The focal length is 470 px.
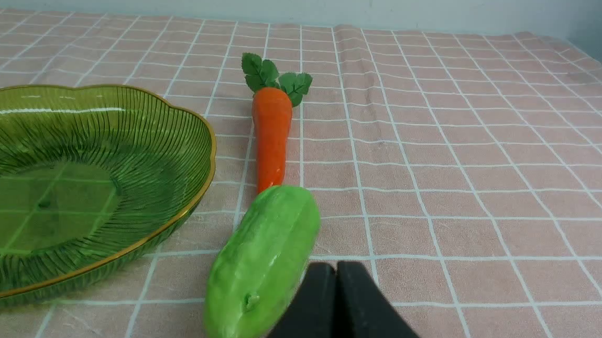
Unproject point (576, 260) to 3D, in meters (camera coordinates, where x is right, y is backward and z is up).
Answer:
(0.191, -0.323, -0.063)

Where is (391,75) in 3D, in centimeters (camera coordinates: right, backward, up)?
(11.2, -58.5, 11.6)

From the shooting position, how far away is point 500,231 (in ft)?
1.135

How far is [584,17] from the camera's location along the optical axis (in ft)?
2.379

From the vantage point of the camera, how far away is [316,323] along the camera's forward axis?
0.279 feet

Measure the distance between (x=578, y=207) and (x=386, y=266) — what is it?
18.1 centimetres

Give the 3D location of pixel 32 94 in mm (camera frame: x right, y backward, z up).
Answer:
(-221, -404, 62)

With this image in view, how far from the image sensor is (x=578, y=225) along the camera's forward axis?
35.5cm

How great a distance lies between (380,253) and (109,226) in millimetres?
185

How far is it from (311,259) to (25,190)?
0.718ft

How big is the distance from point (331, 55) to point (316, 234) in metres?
0.378

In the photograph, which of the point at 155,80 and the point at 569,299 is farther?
the point at 155,80

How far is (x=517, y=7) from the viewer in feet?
2.352

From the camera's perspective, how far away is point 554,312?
284 millimetres

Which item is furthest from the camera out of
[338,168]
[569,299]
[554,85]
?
[554,85]

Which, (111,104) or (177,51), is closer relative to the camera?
(111,104)

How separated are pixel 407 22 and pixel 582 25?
0.909 ft

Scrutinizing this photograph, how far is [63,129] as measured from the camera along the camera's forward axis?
1.337 ft

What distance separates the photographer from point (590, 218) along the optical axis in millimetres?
362

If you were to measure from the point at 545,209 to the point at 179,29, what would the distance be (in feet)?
1.719

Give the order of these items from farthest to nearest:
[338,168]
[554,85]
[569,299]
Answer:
1. [554,85]
2. [338,168]
3. [569,299]

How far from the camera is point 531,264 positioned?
0.318 m

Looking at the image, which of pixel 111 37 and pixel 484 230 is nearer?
pixel 484 230
